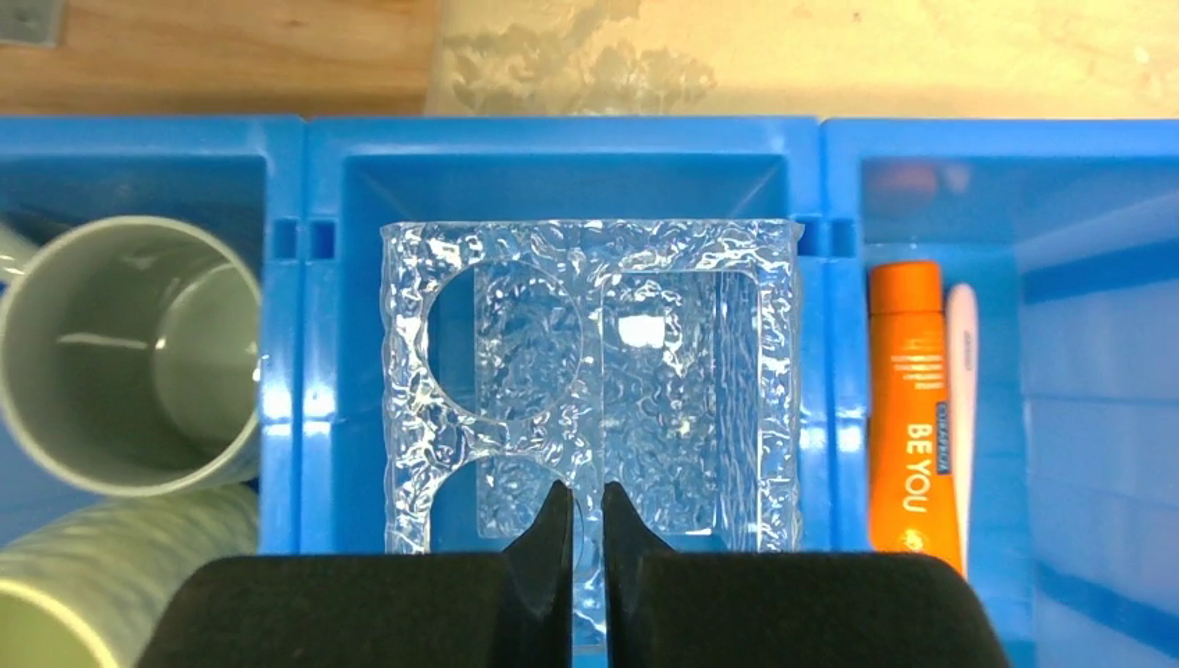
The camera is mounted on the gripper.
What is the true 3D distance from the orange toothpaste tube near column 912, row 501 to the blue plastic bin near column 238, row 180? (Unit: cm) ~29cm
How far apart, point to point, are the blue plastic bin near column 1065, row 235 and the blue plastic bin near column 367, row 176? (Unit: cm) ~28cm
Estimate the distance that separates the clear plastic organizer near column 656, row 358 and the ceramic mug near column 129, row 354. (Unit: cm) ~21cm
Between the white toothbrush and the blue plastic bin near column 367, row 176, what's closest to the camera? the blue plastic bin
